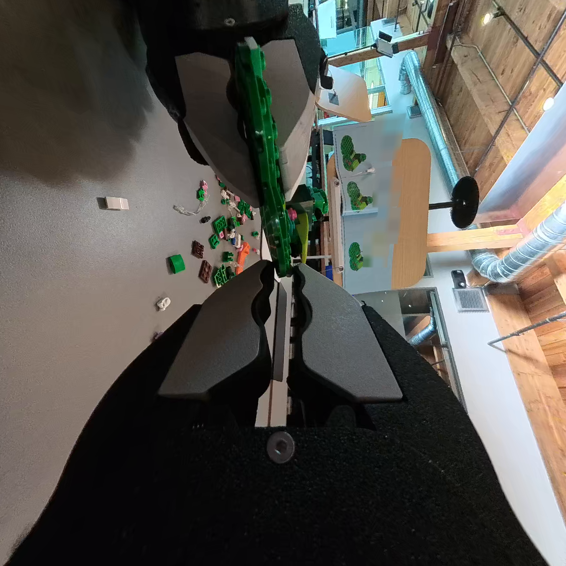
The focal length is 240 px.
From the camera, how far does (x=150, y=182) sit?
21.3 cm

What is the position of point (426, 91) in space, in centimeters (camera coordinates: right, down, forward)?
(270.9, -360.9, 447.6)

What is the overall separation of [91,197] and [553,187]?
3.485 m

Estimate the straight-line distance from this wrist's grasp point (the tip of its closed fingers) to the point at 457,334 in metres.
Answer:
4.346

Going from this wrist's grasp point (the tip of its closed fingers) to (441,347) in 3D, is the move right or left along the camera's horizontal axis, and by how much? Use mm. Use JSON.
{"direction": "right", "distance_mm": 2421}

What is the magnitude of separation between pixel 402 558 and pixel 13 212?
0.195m

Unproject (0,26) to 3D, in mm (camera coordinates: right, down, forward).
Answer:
(-143, -129, 120)

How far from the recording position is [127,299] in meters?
0.185

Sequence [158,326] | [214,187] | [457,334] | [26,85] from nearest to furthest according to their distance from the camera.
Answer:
[26,85], [158,326], [214,187], [457,334]

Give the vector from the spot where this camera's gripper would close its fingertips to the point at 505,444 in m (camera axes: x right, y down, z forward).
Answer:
(2.727, 1.989, 2.768)

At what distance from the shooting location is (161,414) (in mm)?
58

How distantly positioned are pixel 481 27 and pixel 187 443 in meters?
6.780

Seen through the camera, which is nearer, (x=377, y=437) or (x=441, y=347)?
(x=377, y=437)

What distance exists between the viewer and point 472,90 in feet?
12.510

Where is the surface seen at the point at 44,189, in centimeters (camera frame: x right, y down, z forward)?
(-13.6, -5.4, 13.6)

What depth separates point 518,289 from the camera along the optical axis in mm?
3514

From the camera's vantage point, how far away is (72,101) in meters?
0.152

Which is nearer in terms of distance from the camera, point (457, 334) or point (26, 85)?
point (26, 85)

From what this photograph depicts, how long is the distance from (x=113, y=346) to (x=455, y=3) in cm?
722.9

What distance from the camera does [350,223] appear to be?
1.798ft

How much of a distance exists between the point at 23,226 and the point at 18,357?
0.224 feet

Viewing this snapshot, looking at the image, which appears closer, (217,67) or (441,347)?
(217,67)

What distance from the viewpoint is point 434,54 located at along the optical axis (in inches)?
191.18

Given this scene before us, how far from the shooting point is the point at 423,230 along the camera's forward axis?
569 millimetres

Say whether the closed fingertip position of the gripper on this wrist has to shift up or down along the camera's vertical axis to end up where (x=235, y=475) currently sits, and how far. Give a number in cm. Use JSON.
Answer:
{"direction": "down", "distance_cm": 4.7}

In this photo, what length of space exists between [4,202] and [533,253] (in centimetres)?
330.0

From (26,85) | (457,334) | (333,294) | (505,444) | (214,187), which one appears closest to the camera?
(333,294)
